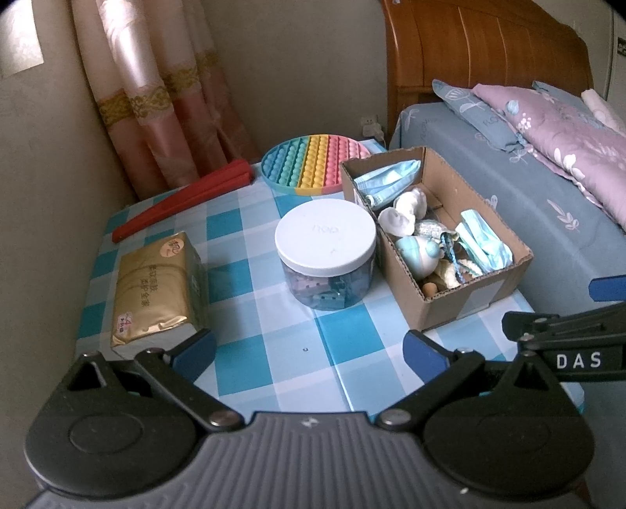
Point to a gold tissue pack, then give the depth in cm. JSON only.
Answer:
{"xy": [156, 290], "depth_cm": 26.1}

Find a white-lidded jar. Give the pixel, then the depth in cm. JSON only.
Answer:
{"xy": [326, 257], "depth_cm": 25.4}

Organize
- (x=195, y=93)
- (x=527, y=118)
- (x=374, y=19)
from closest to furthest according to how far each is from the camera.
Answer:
(x=195, y=93)
(x=527, y=118)
(x=374, y=19)

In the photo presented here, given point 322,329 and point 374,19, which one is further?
point 374,19

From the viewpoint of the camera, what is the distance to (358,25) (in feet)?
2.778

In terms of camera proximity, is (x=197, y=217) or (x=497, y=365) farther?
(x=197, y=217)

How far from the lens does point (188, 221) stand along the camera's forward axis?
429 millimetres

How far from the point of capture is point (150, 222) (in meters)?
0.435

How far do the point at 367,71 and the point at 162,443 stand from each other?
1.287 metres

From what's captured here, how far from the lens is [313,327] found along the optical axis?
28.6cm

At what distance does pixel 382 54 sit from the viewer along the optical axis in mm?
948

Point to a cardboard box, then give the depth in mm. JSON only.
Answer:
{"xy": [442, 309], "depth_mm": 236}

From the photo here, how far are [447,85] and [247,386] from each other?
3.848 ft

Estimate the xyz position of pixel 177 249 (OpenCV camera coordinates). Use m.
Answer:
(-0.147, -0.014, 0.299)

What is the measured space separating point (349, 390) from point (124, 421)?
0.714 feet

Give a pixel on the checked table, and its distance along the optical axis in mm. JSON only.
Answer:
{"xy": [273, 352], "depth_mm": 272}

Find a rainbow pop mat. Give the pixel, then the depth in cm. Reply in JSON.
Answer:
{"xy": [313, 163], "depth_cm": 47.8}

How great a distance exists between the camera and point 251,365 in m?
0.264

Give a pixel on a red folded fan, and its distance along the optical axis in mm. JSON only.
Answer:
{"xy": [183, 204], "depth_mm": 446}

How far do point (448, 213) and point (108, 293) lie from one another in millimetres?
491

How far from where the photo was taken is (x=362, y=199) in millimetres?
311

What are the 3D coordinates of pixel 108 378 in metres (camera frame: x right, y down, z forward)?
(-0.060, 0.034, 0.066)

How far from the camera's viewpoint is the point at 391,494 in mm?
36
